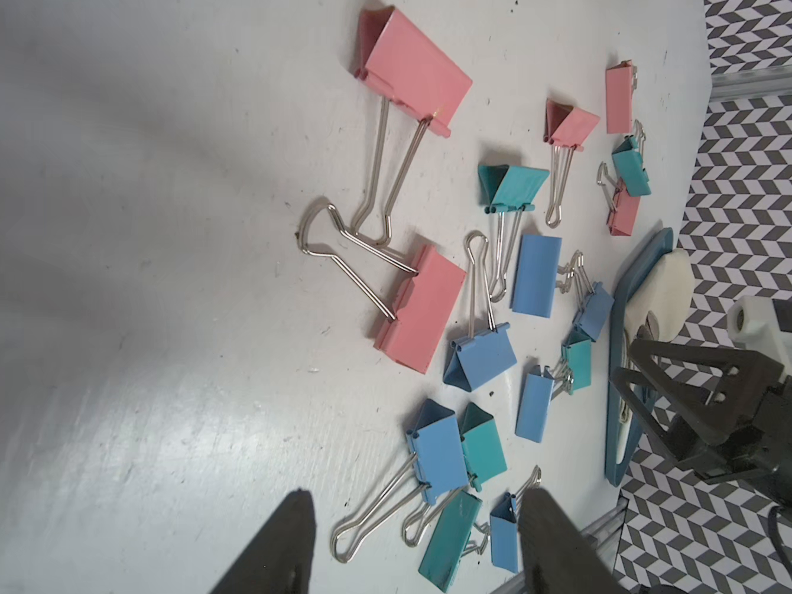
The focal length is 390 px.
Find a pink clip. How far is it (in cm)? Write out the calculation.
Pixel: (406, 70)
Endpoints: (358, 26), (455, 111)
Apparent size = sqrt((455 - 358)^2 + (111 - 26)^2) = 129 px
Actual size: about 5.2 cm
Distance from the camera = focal length * actual size / apparent size = 390 * 5.2 / 129 = 15.7 cm
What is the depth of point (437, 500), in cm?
24.6
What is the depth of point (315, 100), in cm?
14.4
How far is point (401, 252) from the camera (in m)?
0.190
